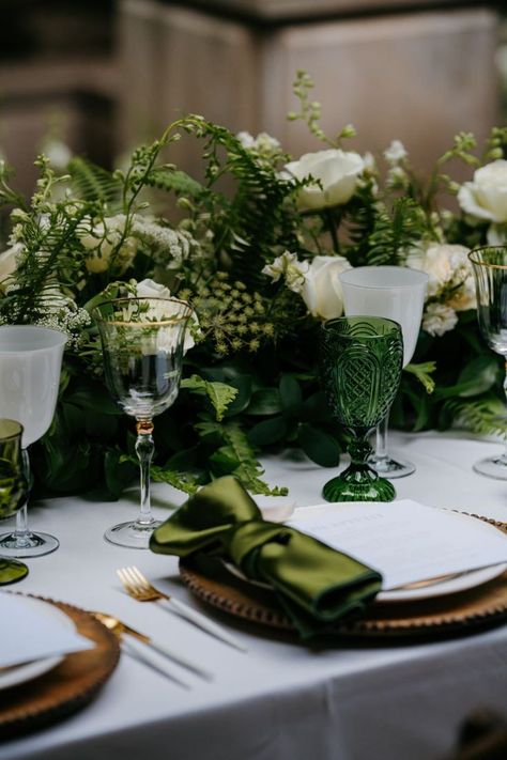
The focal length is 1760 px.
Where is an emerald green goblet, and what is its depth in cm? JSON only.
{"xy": [360, 396], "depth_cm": 156.7}
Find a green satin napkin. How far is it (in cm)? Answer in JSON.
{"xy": [270, 555], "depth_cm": 132.0}
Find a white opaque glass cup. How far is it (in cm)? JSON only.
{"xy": [396, 307], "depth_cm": 166.8}
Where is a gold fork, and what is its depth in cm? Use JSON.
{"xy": [171, 603], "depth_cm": 134.9}
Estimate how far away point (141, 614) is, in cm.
134.1
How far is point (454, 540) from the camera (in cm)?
139.2
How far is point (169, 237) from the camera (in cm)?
174.0
